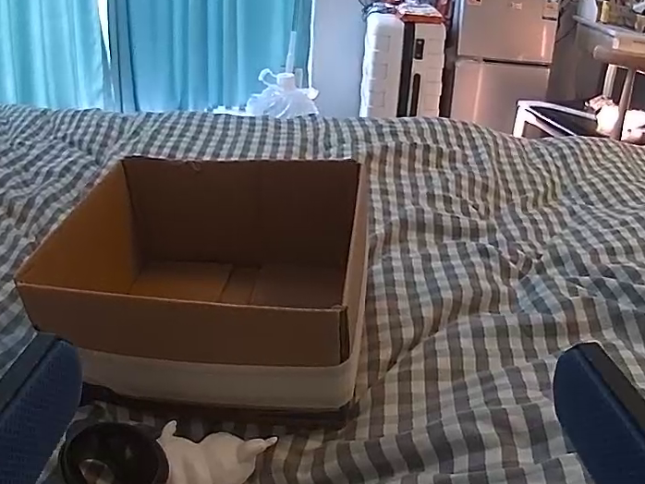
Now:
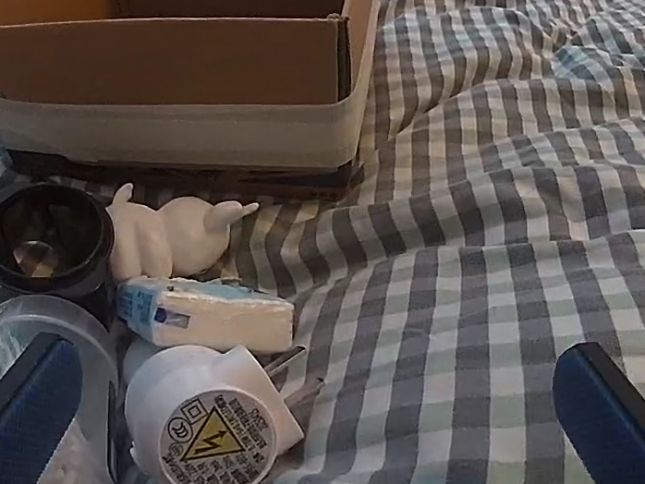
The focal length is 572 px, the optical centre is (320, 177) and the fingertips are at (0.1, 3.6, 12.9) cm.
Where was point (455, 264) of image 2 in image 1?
out of view
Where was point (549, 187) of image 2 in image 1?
[502, 424]
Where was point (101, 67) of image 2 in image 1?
[149, 334]
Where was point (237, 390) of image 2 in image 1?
out of view
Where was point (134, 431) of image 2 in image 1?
out of view
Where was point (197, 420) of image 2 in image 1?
out of view
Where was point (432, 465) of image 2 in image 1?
out of view
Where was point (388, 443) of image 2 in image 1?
out of view
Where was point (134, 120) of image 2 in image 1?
[173, 371]
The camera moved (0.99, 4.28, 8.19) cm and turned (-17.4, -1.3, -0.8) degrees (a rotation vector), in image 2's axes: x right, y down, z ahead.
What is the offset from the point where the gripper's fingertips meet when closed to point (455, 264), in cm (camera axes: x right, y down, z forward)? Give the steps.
In image 1: out of view, so can't triangulate
Depth by eye ≈ 21.2 cm
Right of the camera = (x - centre x) * depth / focal length = (455 - 320) * 21.2 / 572 = 5.0 cm
Down from the camera = (y - centre y) * depth / focal length = (264 - 177) * 21.2 / 572 = 3.2 cm
From the fingertips = (right, down, depth) - fingertips = (5.0, 3.2, 21.2) - (0.1, 3.6, 12.9) = (4.9, -0.4, 8.3) cm
If I closed now, would that point be between the fingertips? no
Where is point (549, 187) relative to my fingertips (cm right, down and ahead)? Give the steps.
In image 1: (502, 424)
Lens distortion: too large to triangulate
Depth by eye ≈ 22.6 cm
Right of the camera ≈ 9.6 cm
Down from the camera ≈ 0.4 cm
From the fingertips = (right, down, depth) - fingertips = (9.6, 0.4, 22.6) - (0.1, 3.6, 12.9) = (9.5, -3.2, 9.7) cm
If I closed now, would that point be between the fingertips? no
